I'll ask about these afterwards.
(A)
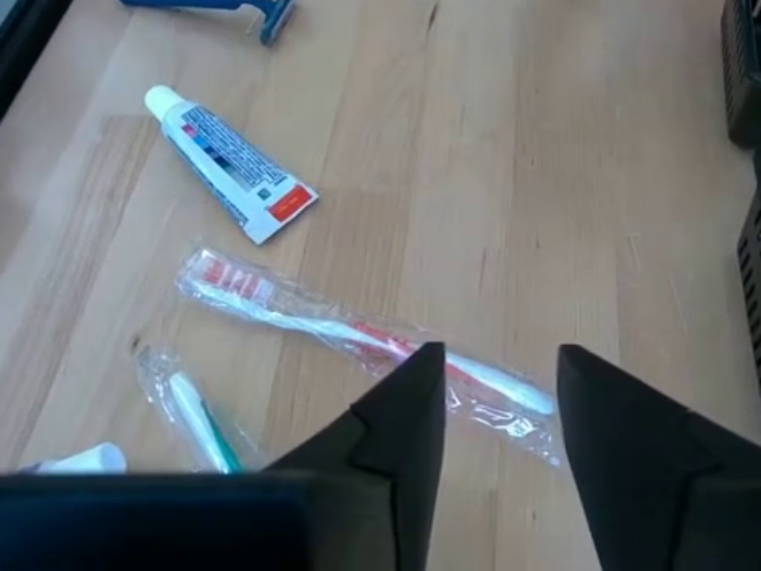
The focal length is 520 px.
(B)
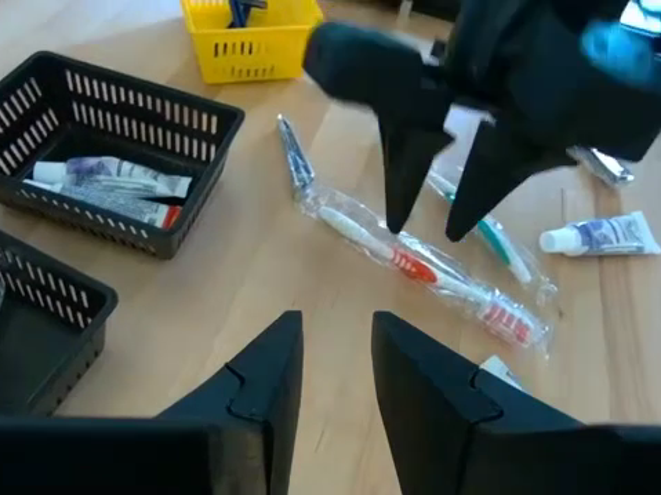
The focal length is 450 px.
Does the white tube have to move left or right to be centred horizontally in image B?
left
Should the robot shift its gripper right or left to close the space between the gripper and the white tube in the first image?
left
